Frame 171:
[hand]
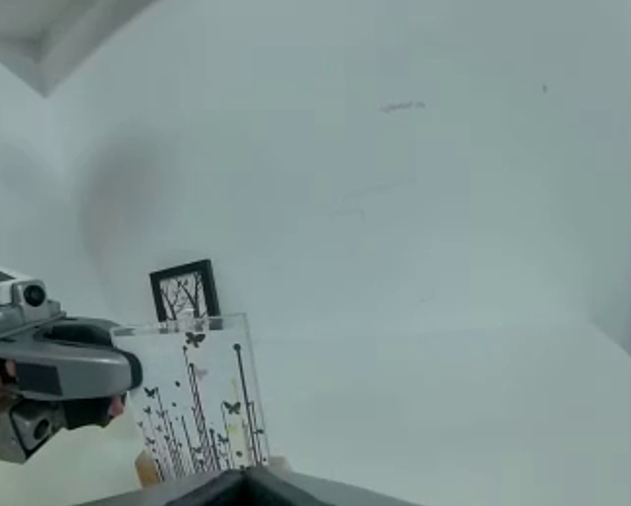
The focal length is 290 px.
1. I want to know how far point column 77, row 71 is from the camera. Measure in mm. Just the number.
409
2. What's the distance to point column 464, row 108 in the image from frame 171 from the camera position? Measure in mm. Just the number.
332
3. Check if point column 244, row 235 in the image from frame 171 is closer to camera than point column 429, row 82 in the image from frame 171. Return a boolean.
false
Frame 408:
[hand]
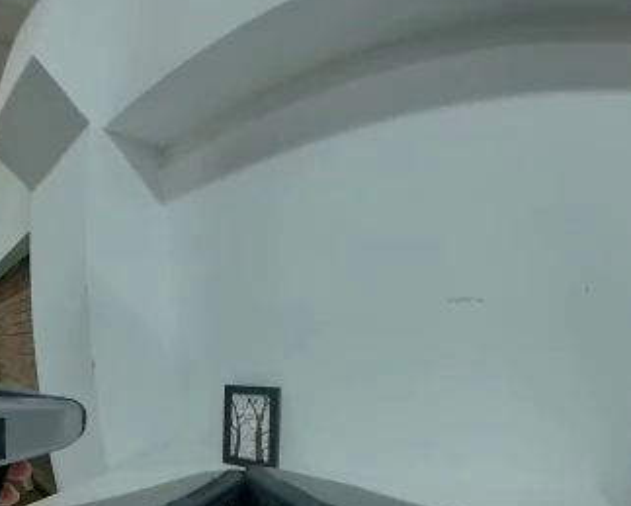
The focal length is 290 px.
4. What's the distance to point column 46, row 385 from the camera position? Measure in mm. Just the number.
493
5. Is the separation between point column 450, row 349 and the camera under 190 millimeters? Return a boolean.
false
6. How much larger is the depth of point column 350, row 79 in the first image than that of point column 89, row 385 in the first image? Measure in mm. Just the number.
230
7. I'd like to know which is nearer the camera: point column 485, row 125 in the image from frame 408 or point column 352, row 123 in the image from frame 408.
point column 485, row 125 in the image from frame 408
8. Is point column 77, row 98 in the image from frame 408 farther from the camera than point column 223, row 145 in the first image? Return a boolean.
true
